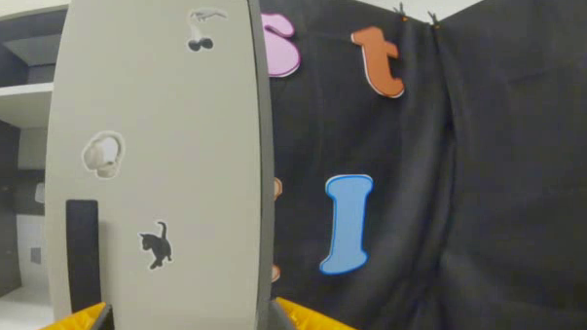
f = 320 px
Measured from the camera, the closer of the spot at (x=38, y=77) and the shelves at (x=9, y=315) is the shelves at (x=9, y=315).
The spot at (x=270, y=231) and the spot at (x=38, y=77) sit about 26.5 in from each other.
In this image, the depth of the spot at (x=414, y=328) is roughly 40.9 in.
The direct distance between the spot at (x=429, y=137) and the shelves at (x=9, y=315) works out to 50.8 in.
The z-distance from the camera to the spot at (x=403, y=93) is 40.6 in.
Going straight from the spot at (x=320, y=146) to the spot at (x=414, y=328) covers 35.6 in.
